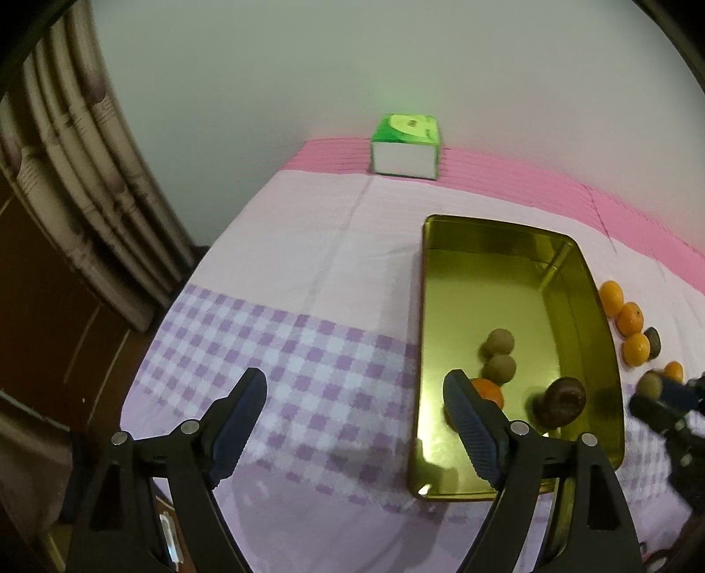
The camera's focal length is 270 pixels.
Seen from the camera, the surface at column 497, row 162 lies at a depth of 37 centimetres.
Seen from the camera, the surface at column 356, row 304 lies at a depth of 24 centimetres.
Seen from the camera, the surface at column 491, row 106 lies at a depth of 31 centimetres.
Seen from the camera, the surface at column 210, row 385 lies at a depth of 21 centimetres.
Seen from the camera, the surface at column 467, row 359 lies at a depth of 20 centimetres.
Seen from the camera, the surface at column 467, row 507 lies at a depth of 14 centimetres.
